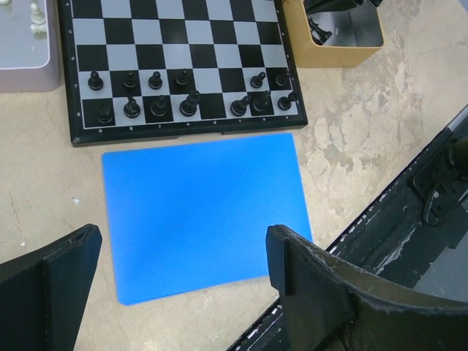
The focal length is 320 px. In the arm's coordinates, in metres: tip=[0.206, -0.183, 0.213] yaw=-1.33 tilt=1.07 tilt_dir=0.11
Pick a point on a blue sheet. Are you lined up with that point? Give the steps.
Blue sheet: pixel (197, 195)
Where the gripper would land if it went straight down: (151, 242)
Gap right in the image ≈ 0.049 m
Gap up in the image ≈ 0.052 m
Image right, in the arm's axes = (cos(yaw), sin(yaw)) = (cos(-1.33), sin(-1.33)) = (0.238, -0.971)
Image up, in the arm's axes = (-sin(yaw), cos(yaw)) = (0.971, 0.238)
Move = gap right × image right + gap up × image up = 0.049 × (0.238, -0.971) + 0.052 × (0.971, 0.238) = (0.062, -0.035) m
New position = tip + move = (0.206, -0.183) + (0.062, -0.035) = (0.268, -0.218) m
Distance to move = √(0.062² + (-0.035)²) = 0.071 m
Lined up (within 0.02 m)? 0.071 ≥ 0.02, so no
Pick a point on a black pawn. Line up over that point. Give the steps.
Black pawn: pixel (94, 82)
Where the gripper would land if it went straight down: (151, 242)
Gap right in the image ≈ -0.069 m
Gap up in the image ≈ 0.164 m
Image right, in the arm's axes = (cos(yaw), sin(yaw)) = (cos(-1.33), sin(-1.33)) = (0.238, -0.971)
Image up, in the arm's axes = (-sin(yaw), cos(yaw)) = (0.971, 0.238)
Move = gap right × image right + gap up × image up = -0.069 × (0.238, -0.971) + 0.164 × (0.971, 0.238) = (0.143, 0.106) m
New position = tip + move = (0.206, -0.183) + (0.143, 0.106) = (0.349, -0.077) m
Distance to move = √(0.143² + 0.106²) = 0.178 m
Already lined up (within 0.02 m)? 0.178 ≥ 0.02, so no
